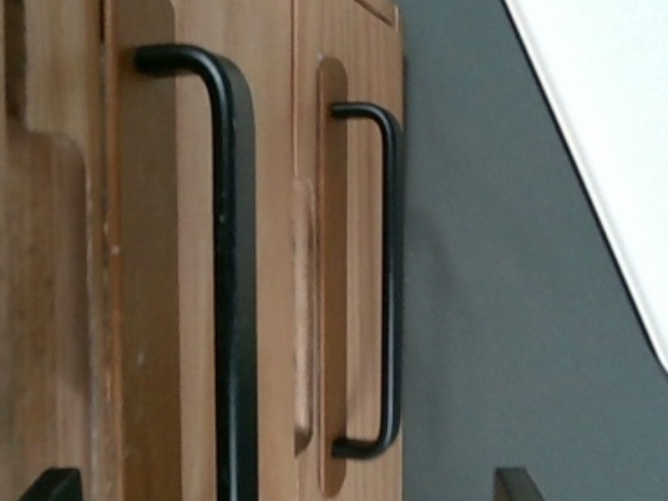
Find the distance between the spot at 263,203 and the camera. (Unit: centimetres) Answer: The spot at 263,203 sits about 25.5 centimetres away.
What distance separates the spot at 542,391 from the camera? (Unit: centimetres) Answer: Approximately 41.6 centimetres.
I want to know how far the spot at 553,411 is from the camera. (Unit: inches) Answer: It's about 16.3 inches away.
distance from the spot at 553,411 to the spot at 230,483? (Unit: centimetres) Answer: I'd say 28.2 centimetres.
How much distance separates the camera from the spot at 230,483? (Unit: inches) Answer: Maybe 7.2 inches.
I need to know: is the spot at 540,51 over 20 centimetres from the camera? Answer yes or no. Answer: yes
